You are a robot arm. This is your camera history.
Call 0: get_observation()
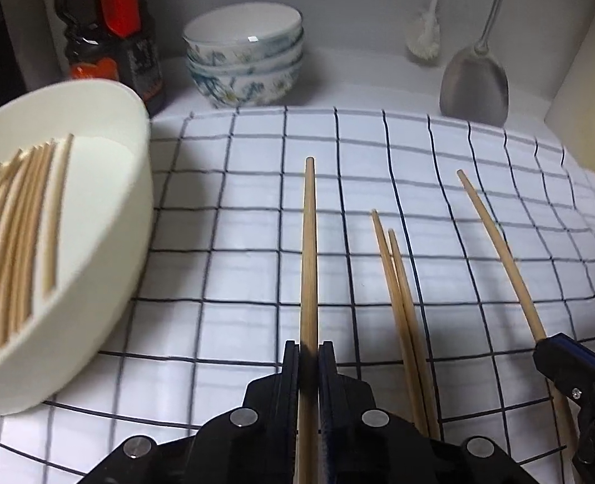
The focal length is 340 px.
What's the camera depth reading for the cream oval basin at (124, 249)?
0.166 m

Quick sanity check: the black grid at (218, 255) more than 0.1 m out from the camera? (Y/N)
Y

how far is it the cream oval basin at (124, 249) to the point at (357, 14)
0.367 m

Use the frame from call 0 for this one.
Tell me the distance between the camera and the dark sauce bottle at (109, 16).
0.238 m

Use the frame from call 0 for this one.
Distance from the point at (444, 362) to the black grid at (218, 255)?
0.165 m

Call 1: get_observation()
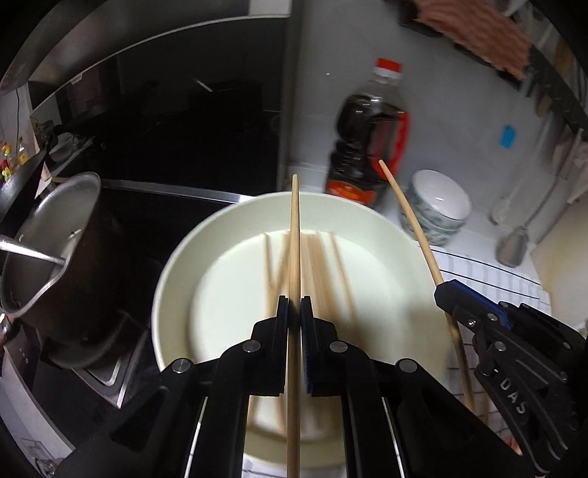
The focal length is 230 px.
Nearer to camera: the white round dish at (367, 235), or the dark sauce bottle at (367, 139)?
the dark sauce bottle

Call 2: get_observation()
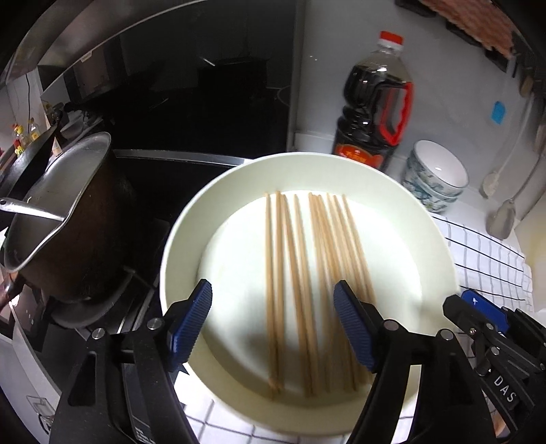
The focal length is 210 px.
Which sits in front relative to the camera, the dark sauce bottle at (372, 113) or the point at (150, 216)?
the dark sauce bottle at (372, 113)

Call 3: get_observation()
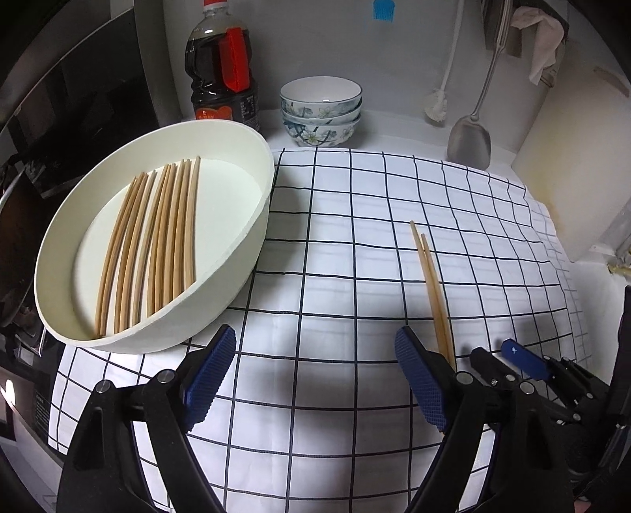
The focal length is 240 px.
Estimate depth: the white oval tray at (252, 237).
0.163 m

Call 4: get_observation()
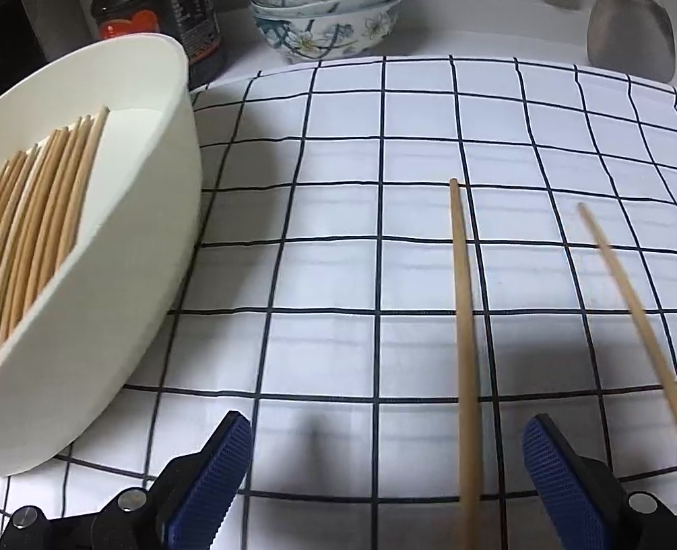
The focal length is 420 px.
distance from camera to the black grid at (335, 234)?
0.204 m

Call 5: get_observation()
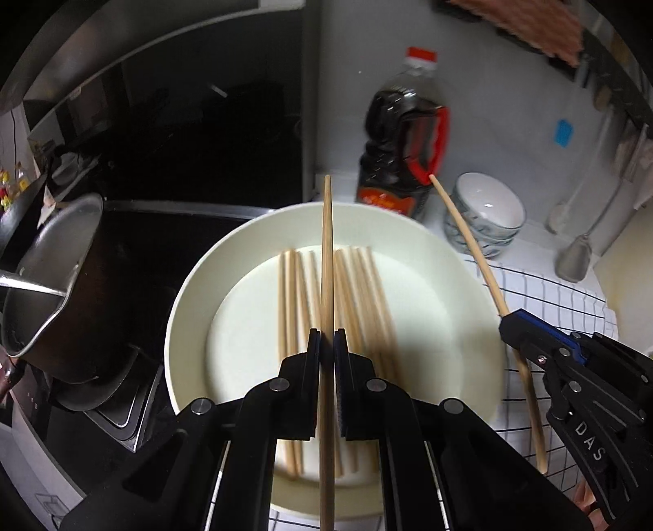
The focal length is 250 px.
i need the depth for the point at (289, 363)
0.095 m

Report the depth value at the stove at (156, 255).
0.324 m

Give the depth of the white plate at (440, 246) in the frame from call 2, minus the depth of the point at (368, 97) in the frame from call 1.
-0.037 m

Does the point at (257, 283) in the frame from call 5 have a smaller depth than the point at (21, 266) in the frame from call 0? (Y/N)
N

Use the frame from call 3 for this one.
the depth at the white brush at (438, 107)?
0.327 m

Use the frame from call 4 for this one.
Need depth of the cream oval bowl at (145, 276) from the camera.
0.148 m

